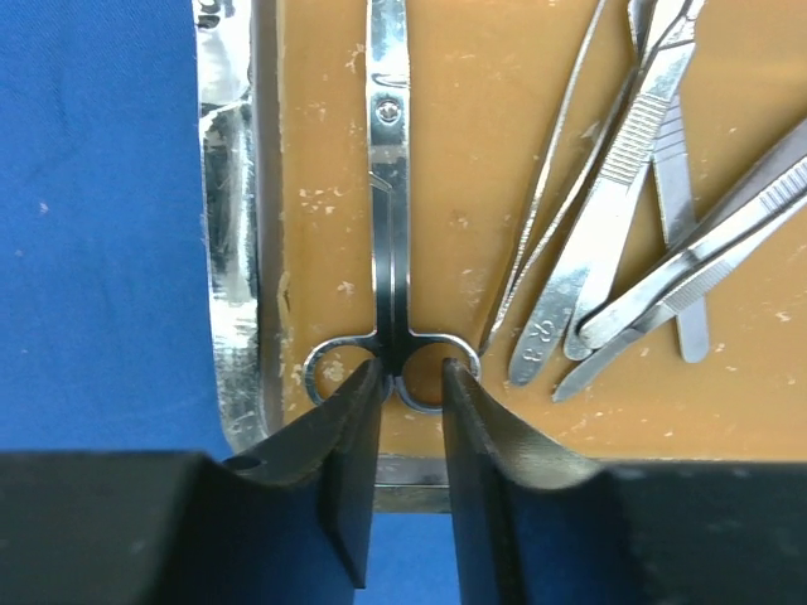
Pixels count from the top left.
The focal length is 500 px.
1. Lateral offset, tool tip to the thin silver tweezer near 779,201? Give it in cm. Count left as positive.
-10.0
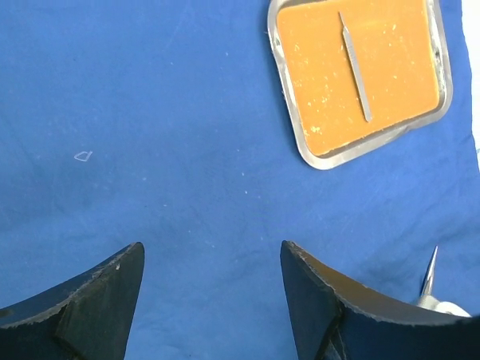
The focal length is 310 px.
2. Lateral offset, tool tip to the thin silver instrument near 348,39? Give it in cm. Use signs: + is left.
-14.2
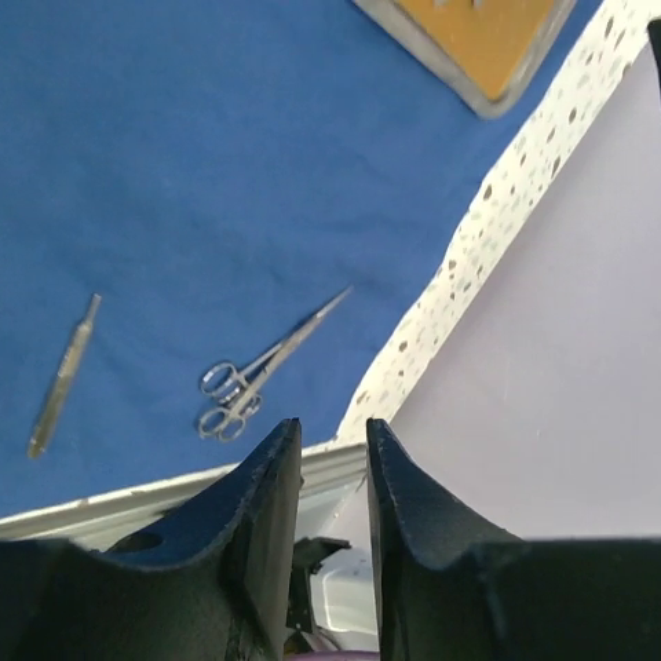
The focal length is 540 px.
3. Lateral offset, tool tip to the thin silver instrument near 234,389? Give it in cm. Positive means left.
9.7
